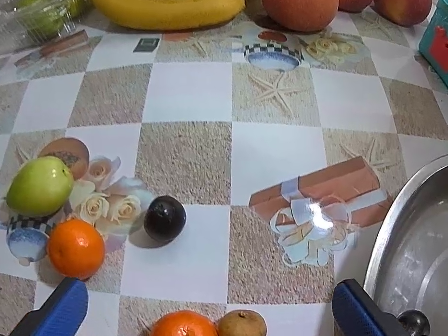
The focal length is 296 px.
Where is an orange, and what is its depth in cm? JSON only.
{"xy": [76, 248], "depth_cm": 15.7}
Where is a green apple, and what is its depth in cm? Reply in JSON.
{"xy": [39, 186], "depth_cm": 17.2}
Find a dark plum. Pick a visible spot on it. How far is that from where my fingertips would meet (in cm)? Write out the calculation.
Where the fingertips would meet: at (206, 269), depth ≈ 13.1 cm
Dark plum: at (164, 217), depth ≈ 16.8 cm
Forward = object depth − fingertip depth = 16.8 − 13.1 = 3.7 cm
Right of the fingertips ≈ -2.4 cm
Down from the fingertips ≈ -2.0 cm
Straight-line distance = √(forward² + right² + down²) = √(3.7² + (-2.4)² + (-2.0)²) = 4.8 cm
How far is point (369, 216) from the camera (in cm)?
18.0
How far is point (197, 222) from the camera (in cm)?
18.8
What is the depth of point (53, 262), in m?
0.159
